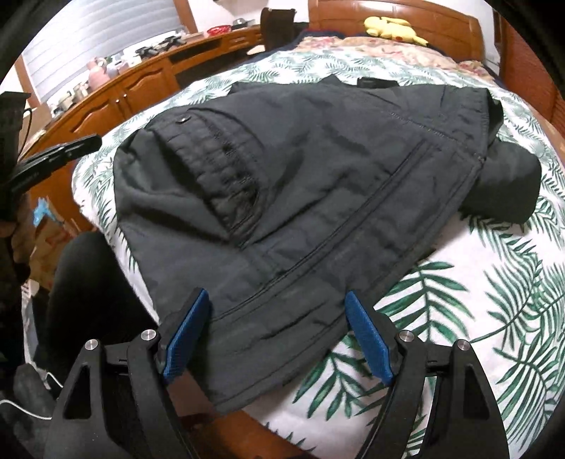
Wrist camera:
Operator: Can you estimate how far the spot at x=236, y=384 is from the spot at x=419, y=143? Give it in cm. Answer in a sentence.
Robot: The spot at x=236, y=384 lies at a distance from the spot at x=419, y=143 of about 19.4 cm.
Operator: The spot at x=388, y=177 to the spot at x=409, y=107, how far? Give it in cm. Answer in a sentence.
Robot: The straight-line distance between the spot at x=388, y=177 and the spot at x=409, y=107 is 10.5 cm.
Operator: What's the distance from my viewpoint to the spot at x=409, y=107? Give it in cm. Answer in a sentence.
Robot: Looking through the camera, the spot at x=409, y=107 is about 15.3 cm away.
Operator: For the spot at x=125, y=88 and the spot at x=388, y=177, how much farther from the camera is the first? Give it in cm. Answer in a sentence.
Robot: Measured from the camera, the spot at x=125, y=88 sits behind the spot at x=388, y=177 by 62.5 cm.
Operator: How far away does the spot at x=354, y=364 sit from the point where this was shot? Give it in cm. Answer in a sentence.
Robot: The z-distance from the camera to the spot at x=354, y=364 is 10.1 cm.
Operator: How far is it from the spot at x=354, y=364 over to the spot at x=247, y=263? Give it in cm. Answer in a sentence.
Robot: From the spot at x=354, y=364 to the spot at x=247, y=263 it is 8.7 cm.
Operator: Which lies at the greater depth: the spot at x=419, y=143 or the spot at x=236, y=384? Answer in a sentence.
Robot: Of the spot at x=419, y=143 and the spot at x=236, y=384, the more distant from the viewpoint is the spot at x=419, y=143.
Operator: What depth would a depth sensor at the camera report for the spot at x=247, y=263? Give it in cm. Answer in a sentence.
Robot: From the viewpoint of this photo, the spot at x=247, y=263 is 12.7 cm away.
